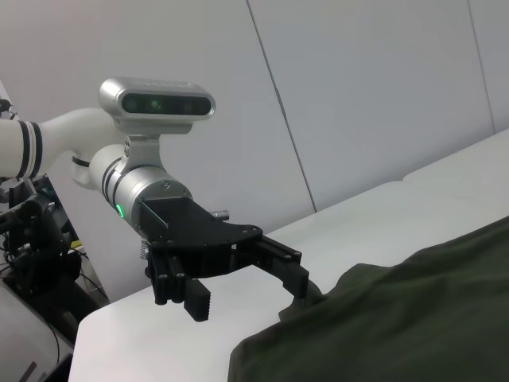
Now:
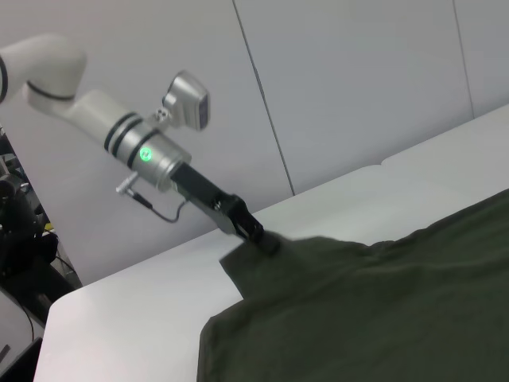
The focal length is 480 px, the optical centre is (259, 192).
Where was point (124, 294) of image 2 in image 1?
[151, 310]
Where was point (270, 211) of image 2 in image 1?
[291, 228]
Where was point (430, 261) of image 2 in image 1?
[455, 276]
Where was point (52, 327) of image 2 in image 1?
[82, 344]
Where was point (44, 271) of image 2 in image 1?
[70, 289]
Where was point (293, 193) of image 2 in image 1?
[315, 209]
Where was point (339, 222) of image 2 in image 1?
[362, 237]
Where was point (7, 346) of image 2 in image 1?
[33, 363]
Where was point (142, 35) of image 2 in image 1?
[166, 59]
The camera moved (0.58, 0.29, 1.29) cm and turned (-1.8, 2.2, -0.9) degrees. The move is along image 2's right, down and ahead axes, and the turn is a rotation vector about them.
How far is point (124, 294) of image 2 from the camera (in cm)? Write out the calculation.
Same point in image 1: (151, 310)
Lens distortion: small
Corrected for the turn = (151, 310) rotated by (1.8, -2.2, 0.9) degrees = (131, 293)
Shift in x = 131 - 124 = 7 px, too small to triangulate
Depth ≈ 72.4 cm
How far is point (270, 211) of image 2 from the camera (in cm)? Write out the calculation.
Same point in image 1: (291, 228)
Lens distortion: small
Corrected for the turn = (291, 228) rotated by (1.8, -2.2, 0.9) degrees = (272, 213)
Shift in x = 272 - 270 = 2 px, too small to triangulate
Depth ≈ 84.4 cm
